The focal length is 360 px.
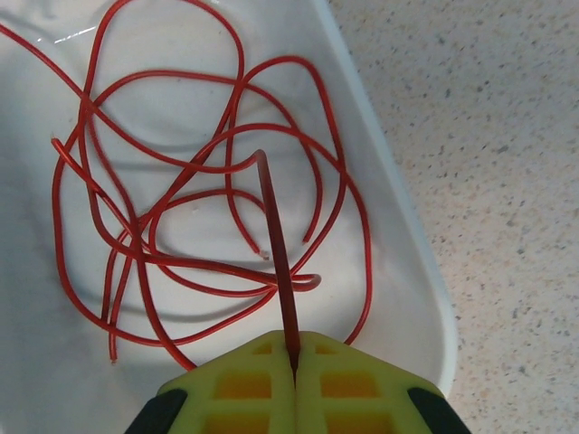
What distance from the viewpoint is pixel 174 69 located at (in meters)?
0.188

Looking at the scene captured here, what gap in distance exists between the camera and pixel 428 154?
0.668ft

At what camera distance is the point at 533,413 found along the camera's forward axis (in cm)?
20.0

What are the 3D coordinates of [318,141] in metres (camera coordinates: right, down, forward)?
(0.015, -0.043, 0.191)

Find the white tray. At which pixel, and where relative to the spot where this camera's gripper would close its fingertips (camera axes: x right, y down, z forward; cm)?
(398, 271), offset (4.5, -1.3, 6.0)

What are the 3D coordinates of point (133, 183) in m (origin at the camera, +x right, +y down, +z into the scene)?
(-0.082, -0.019, 0.183)

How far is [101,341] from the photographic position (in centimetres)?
17.4

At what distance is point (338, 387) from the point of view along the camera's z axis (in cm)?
7.2

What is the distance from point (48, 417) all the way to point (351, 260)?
0.476 ft

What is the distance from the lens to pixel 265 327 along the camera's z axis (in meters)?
0.185

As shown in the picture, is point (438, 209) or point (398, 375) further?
point (438, 209)

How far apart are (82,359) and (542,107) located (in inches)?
11.35

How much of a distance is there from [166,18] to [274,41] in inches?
2.30

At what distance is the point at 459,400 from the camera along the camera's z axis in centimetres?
19.6

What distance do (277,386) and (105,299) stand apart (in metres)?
0.144

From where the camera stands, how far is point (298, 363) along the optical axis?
0.239 ft

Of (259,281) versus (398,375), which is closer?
(398,375)

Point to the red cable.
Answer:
(274,235)

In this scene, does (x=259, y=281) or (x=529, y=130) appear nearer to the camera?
(x=259, y=281)
